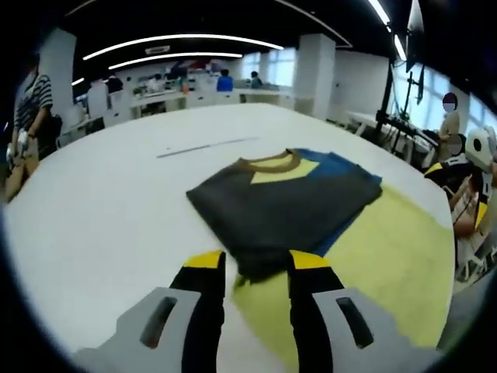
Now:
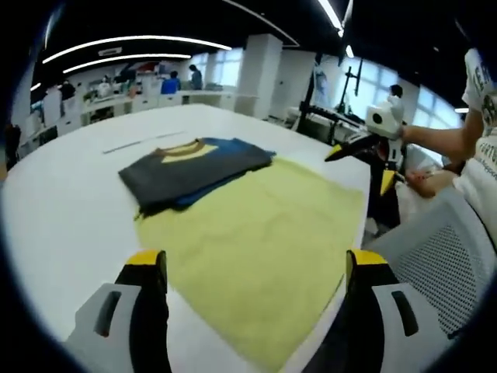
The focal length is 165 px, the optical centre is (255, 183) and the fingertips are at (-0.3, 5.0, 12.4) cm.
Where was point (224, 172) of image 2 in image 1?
[346, 208]
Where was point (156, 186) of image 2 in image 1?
[254, 221]
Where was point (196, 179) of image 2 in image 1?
[312, 213]
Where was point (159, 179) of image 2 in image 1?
[255, 209]
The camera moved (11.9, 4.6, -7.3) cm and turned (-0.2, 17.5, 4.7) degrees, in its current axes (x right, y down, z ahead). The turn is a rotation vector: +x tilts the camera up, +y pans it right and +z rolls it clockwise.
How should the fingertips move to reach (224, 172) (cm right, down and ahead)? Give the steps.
In image 1: (346, 208)
Lens distortion: too large to triangulate
Estimated depth ≈ 30.5 cm
Right of the camera = (x - centre x) · depth / focal length = (224 - 255) · 30.5 / 165 = -5.7 cm
Down from the camera = (y - centre y) · depth / focal length = (172 - 183) · 30.5 / 165 = -2.0 cm
Offset = (right, down, depth) - fingertips = (-5.7, -2.0, 30.5) - (-0.3, 5.0, 12.4) = (-5.4, -7.0, 18.1) cm
Between the fingers? no
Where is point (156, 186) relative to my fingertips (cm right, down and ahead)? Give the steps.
In image 1: (254, 221)
Lens distortion: too large to triangulate
Estimated depth ≈ 23.3 cm
Right of the camera ≈ -16.0 cm
Down from the camera ≈ 0.5 cm
Offset = (right, down, depth) - fingertips = (-16.0, 0.5, 23.3) - (-0.3, 5.0, 12.4) = (-15.7, -4.5, 10.9) cm
Between the fingers? no
